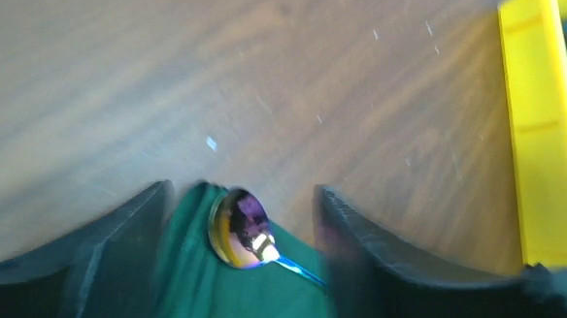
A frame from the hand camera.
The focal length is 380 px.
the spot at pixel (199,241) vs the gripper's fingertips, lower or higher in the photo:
Lower.
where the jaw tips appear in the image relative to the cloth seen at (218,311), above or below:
Above.
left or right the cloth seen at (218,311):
Left.
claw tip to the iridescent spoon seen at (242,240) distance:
7.3 cm.
